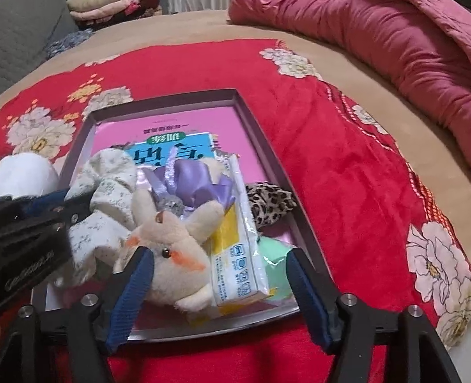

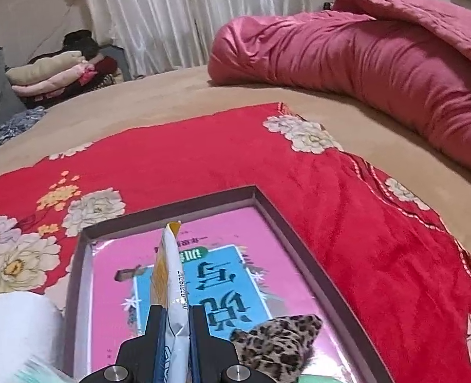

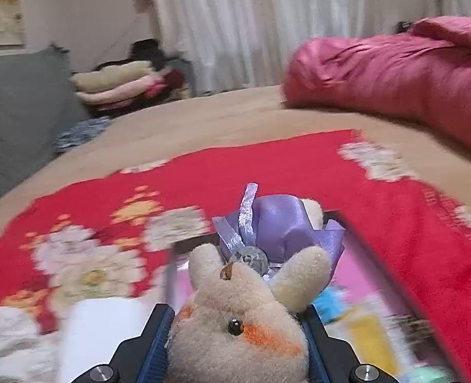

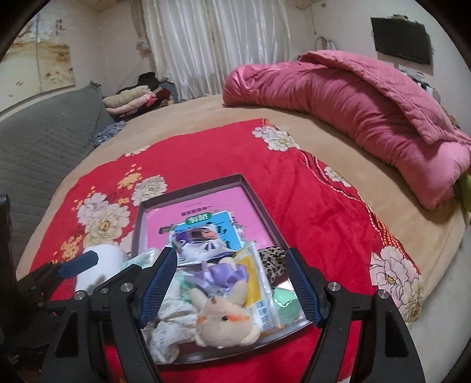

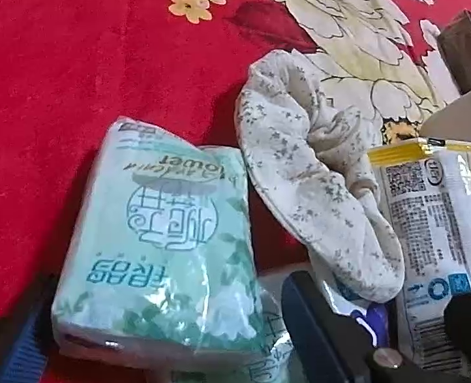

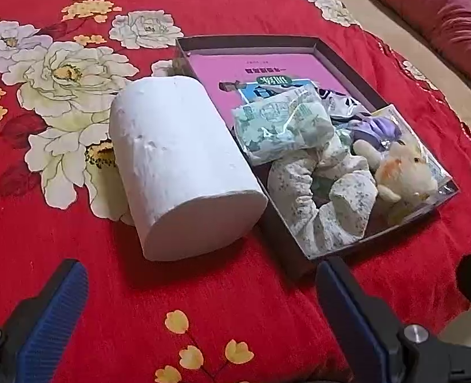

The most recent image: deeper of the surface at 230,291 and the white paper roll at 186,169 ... surface at 230,291
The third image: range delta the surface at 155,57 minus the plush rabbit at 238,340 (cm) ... 232.8
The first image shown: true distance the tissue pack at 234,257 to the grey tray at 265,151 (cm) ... 15.0
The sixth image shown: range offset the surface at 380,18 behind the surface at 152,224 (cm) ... 51.9
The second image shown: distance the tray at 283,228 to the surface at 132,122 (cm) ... 67.2
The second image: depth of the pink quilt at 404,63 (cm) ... 53.2
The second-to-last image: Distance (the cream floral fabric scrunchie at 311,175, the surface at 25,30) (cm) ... 13.5
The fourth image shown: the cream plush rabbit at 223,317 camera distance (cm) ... 13.6
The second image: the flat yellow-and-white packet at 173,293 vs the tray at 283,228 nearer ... flat yellow-and-white packet
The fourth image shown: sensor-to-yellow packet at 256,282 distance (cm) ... 17.2
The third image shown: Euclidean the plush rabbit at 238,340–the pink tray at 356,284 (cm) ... 27.0
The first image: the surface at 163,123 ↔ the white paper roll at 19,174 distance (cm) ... 20.4
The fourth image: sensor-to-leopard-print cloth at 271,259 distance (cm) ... 21.5
